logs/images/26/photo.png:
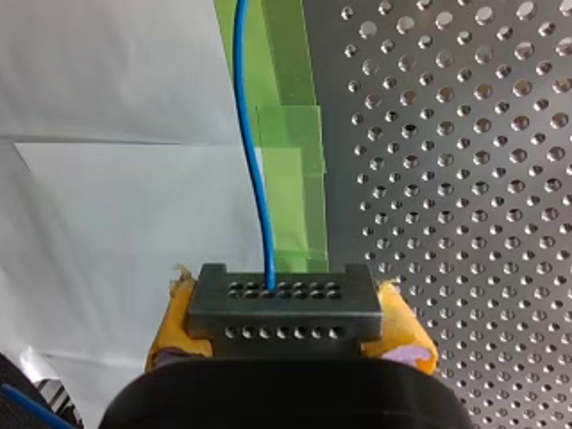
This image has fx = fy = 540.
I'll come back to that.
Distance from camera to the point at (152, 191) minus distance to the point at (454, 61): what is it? By about 9.7 centimetres.
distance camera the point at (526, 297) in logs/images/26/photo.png Close to 36.8 centimetres.
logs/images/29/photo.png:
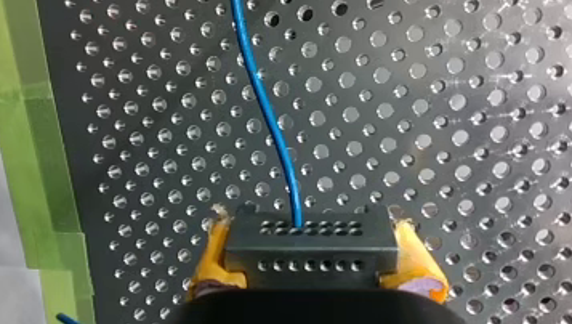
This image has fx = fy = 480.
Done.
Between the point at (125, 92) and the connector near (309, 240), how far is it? ~23.7 centimetres
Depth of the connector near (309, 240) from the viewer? That's 11.4 centimetres.
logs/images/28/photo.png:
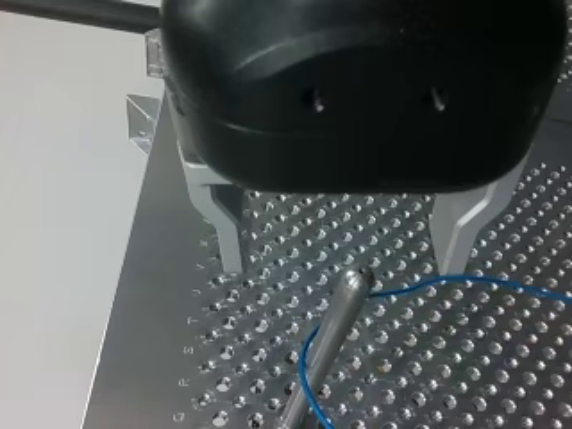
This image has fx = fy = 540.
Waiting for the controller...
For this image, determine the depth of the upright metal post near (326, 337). 21.7 centimetres or so.
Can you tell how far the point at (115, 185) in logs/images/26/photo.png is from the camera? Looks like 40.2 centimetres.
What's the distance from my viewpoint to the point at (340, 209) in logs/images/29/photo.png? 29.3 centimetres.
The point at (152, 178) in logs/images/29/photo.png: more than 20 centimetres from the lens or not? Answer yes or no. yes
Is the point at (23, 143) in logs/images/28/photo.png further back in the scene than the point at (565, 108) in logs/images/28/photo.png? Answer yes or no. no
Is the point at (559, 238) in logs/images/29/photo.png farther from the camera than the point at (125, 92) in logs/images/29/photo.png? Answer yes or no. no
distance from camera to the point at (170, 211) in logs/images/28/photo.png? 38.9 centimetres or so.
